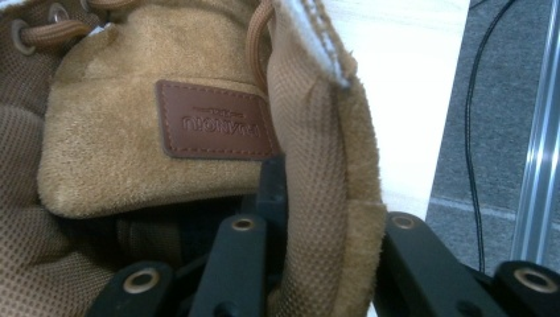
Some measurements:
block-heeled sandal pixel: not in frame
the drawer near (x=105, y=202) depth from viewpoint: not in this picture
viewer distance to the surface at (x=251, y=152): 10.6 cm
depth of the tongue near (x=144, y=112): 9.3 cm
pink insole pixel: no pink insole visible
